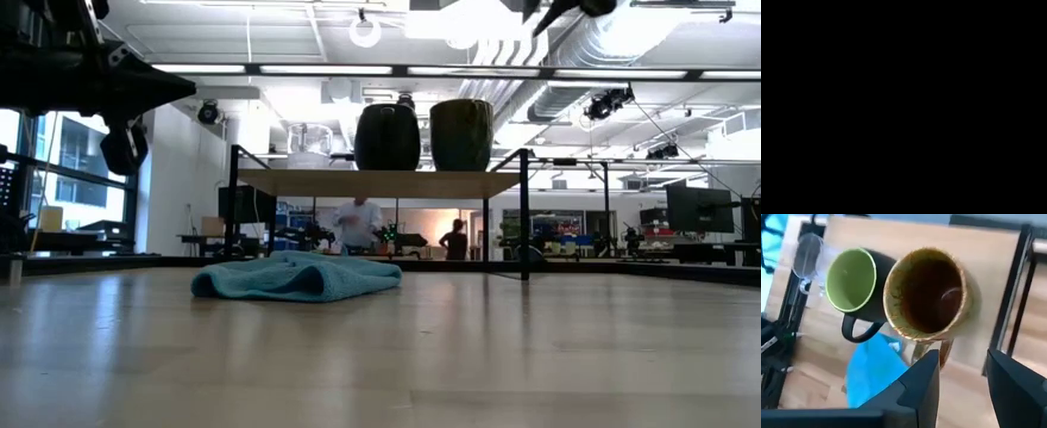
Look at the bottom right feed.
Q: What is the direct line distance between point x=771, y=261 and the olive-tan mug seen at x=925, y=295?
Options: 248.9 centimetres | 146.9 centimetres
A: 248.9 centimetres
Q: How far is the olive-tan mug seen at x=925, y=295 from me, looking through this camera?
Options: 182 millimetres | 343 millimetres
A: 343 millimetres
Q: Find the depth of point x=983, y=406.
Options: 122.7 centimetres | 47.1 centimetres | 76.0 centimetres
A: 47.1 centimetres
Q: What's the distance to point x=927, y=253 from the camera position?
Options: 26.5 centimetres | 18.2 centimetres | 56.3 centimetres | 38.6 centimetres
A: 26.5 centimetres
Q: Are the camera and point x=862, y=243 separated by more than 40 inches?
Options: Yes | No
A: No
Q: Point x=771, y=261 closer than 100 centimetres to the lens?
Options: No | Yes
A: No
